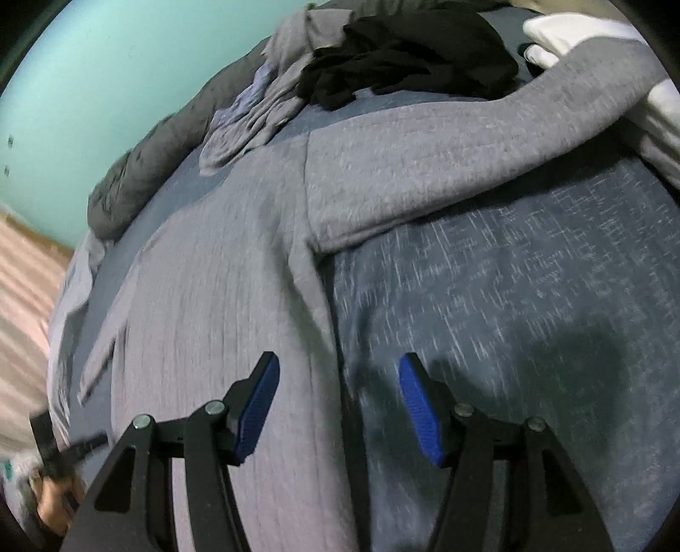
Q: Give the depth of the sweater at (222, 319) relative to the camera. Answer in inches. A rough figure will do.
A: 10 inches
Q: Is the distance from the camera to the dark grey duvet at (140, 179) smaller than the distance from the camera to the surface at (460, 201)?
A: no
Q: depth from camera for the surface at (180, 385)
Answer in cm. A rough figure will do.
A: 24 centimetres
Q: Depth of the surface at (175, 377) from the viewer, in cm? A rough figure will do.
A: 25 centimetres
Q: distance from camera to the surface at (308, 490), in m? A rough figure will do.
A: 0.13 metres
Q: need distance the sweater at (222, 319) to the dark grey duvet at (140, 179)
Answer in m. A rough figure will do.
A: 0.83 metres
